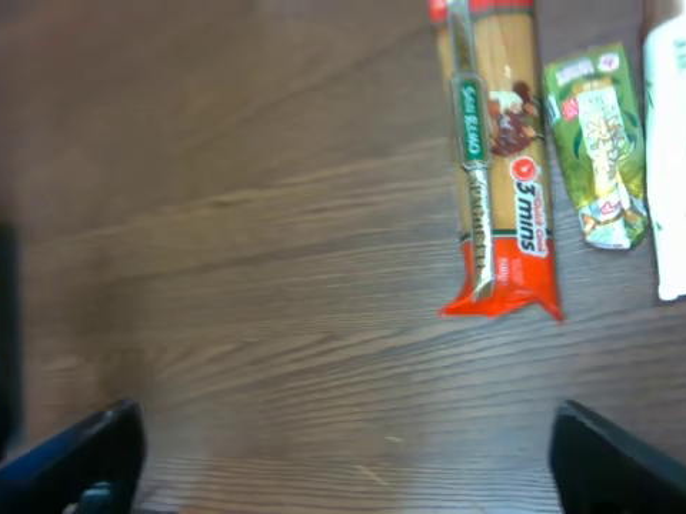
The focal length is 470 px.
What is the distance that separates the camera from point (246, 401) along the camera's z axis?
1.595 feet

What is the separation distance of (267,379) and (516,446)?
24.2cm

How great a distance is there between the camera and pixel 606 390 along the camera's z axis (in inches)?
13.51

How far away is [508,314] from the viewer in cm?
37.8

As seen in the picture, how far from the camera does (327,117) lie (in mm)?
463

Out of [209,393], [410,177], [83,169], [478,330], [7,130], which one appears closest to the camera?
[478,330]

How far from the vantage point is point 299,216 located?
0.471m

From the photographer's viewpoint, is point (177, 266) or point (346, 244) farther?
point (177, 266)

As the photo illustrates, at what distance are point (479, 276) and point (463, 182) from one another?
7.5cm

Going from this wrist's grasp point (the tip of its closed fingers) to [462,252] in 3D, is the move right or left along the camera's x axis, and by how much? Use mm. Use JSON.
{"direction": "right", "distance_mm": 93}

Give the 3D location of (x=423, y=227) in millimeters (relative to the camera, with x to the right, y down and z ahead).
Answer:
(72, -26, 414)

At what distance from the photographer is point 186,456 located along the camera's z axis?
516 mm

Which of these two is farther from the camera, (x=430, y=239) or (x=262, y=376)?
(x=262, y=376)

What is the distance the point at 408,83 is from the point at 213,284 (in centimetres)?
29.2

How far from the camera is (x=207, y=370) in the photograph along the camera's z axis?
51.1cm

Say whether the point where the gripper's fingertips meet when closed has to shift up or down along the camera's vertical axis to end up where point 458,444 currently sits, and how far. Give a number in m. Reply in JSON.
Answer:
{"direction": "down", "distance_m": 0.124}

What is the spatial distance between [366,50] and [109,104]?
14.50 inches

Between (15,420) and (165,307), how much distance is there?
0.330 meters

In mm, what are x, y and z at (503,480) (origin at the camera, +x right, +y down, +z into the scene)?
(130, 180, 371)

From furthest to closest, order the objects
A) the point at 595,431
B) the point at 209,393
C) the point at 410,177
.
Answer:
1. the point at 209,393
2. the point at 410,177
3. the point at 595,431

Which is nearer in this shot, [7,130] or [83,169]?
[83,169]

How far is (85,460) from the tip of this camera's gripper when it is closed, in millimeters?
47

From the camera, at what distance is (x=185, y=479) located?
0.515m

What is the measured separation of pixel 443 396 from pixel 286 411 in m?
0.162

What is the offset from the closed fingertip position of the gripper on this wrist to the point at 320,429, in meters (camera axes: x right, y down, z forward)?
(-0.022, 0.131, 0.351)

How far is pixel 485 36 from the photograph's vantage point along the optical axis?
36.4 cm

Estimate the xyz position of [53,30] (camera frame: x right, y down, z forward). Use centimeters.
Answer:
(-42.5, -33.3, 67.5)
